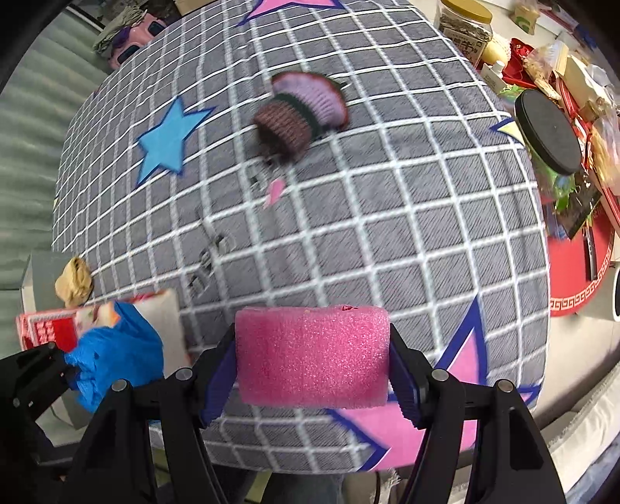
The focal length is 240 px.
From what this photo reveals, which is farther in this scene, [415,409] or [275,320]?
[275,320]

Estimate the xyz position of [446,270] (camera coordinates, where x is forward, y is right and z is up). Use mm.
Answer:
(169, 107, -5)

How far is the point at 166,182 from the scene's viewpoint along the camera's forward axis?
0.715ft

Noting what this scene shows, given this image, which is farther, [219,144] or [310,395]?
[219,144]

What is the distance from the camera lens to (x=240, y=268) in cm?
20.0

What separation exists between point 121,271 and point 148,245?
6.5 centimetres

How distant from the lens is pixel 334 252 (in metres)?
0.19

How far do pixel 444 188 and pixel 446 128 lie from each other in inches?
2.43

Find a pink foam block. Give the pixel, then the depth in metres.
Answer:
(312, 356), 0.098 metres

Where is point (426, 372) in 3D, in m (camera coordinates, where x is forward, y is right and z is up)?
(0.080, 0.045, -0.043)

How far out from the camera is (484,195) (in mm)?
159

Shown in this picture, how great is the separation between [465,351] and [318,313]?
0.15 metres

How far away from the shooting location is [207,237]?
205 millimetres

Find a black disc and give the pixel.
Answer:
(548,131)

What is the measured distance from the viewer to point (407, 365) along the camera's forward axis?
0.279 ft

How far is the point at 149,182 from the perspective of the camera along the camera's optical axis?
0.734 ft

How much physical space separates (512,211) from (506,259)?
4.4cm

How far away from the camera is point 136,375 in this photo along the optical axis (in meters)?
0.11

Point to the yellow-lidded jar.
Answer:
[467,23]

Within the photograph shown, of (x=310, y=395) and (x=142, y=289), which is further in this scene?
(x=142, y=289)
